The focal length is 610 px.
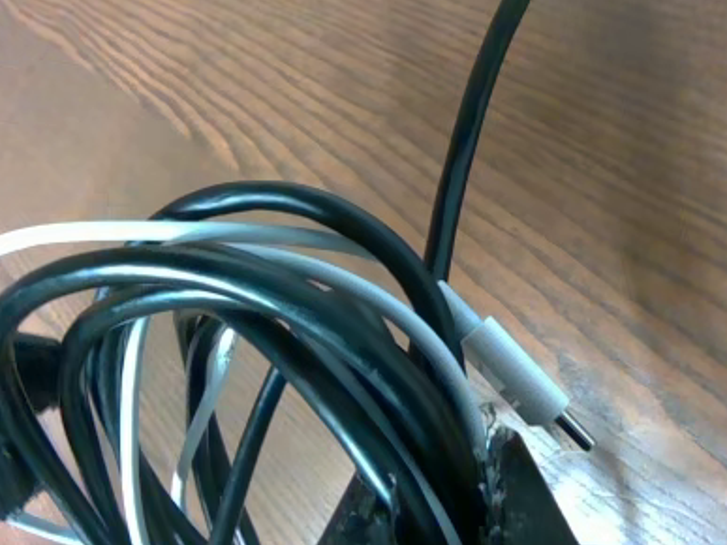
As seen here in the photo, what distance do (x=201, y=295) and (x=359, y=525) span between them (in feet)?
0.133

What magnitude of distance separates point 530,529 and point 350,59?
1.073 feet

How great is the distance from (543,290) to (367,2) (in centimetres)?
20.2

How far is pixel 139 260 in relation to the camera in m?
0.091

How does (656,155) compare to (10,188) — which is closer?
(656,155)

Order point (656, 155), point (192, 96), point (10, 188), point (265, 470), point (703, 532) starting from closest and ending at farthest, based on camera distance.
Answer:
point (703, 532), point (656, 155), point (265, 470), point (192, 96), point (10, 188)

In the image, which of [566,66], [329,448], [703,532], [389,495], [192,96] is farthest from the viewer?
[192,96]

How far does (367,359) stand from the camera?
0.083 metres

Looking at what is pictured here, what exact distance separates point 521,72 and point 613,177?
72 millimetres

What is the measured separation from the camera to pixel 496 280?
10.80 inches

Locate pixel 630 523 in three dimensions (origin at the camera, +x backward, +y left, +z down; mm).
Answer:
(-223, -103, 97)

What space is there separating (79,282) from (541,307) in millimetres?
202

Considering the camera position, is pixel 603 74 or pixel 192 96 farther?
pixel 192 96

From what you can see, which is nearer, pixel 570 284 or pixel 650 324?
pixel 650 324

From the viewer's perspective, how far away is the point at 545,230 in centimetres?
26.3

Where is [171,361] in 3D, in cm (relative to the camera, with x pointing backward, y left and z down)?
(-41.1, 12.2, 5.8)

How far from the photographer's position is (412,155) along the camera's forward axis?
1.033ft

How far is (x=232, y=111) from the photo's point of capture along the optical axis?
411 mm

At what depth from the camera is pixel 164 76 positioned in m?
0.467

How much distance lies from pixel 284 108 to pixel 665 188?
0.766 feet

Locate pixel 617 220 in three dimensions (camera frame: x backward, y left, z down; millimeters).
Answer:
(-244, -106, -22)

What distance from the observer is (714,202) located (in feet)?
0.726

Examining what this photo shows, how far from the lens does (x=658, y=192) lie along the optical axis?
9.25 inches
